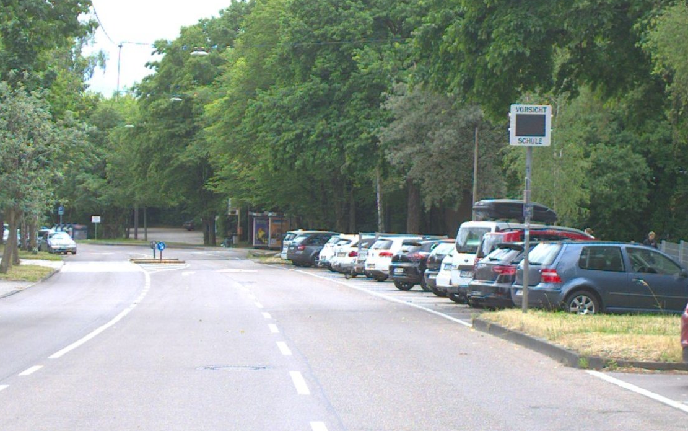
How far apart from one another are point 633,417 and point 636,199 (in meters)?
61.6

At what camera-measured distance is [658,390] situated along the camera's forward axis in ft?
68.2

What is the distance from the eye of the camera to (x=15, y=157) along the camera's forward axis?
2497 inches

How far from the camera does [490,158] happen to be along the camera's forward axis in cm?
7730

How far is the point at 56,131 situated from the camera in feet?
216

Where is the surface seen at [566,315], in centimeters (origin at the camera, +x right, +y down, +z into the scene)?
(330, 147, 3149)

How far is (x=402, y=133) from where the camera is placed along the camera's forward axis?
7872cm

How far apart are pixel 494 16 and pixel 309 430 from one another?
973 inches

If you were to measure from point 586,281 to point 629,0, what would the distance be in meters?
5.37

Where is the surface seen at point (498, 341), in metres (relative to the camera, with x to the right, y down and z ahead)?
(2.12, 1.71, 29.09)

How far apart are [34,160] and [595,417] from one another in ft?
164

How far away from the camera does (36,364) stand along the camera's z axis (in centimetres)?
2449

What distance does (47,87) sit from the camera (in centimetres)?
7125

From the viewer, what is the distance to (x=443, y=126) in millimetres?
77648

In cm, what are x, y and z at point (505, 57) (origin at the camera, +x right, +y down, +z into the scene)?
(290, -282, 3836)

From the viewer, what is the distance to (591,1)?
123ft

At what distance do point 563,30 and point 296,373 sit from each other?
16.5 meters
